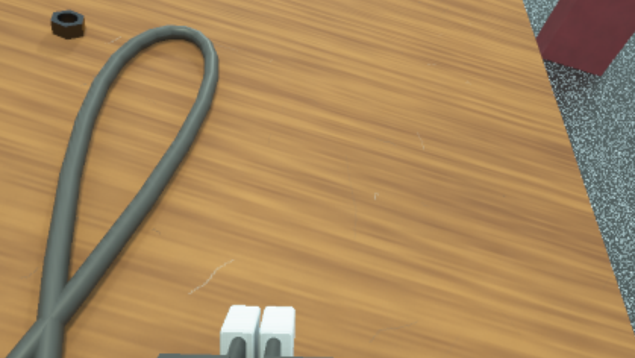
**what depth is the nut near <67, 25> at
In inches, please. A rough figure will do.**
It's about 8 inches away.

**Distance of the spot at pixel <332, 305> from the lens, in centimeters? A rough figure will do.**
Depth: 15 centimeters.

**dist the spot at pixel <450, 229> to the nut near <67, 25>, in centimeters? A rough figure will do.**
~19 centimeters

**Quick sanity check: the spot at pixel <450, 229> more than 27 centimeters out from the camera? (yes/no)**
no

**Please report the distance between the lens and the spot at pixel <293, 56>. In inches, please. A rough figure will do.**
Roughly 10 inches.

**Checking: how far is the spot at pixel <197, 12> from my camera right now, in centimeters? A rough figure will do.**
Roughly 26 centimeters.

